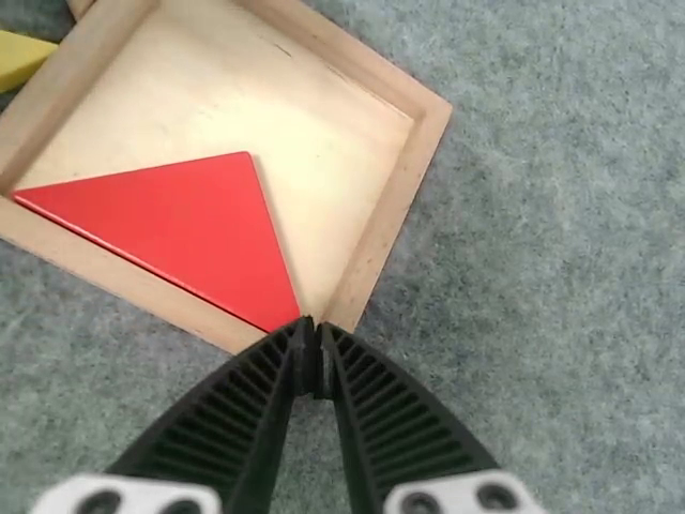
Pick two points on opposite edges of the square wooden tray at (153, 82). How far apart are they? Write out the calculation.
Actual span ≈ 12.4 cm
Edges: (44, 66), (393, 241)
Apparent span = √((393 - 44)² + (241 - 66)²) = 390 px
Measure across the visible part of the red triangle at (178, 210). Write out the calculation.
Actual span ≈ 3.9 cm
Edges: (148, 269), (206, 159)
Apparent span = √((206 - 148)² + (269 - 159)²) = 124 px
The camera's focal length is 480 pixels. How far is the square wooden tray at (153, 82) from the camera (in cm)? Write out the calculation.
Depth = focal length · actual span / apparent span = 480 · 12.4 / 390 = 15.3 cm
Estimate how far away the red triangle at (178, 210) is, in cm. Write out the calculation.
Depth = focal length · actual span / apparent span = 480 · 3.9 / 124 = 15.1 cm
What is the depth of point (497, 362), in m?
0.185
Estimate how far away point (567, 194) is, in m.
0.213
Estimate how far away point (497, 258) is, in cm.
19.4
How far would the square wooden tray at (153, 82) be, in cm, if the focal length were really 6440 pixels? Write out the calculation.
Depth = focal length · actual span / apparent span = 6440 · 12.4 / 390 = 204.8 cm
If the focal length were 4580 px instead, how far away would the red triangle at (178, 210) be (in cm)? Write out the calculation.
Depth = focal length · actual span / apparent span = 4580 · 3.9 / 124 = 144.0 cm
